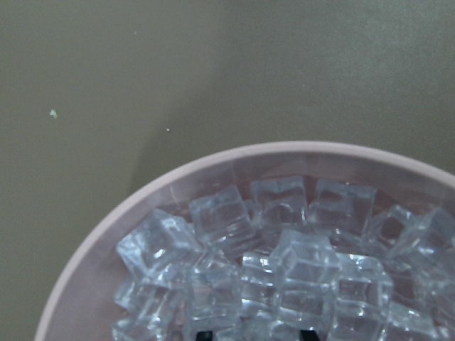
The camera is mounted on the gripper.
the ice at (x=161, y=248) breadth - 37 millimetres
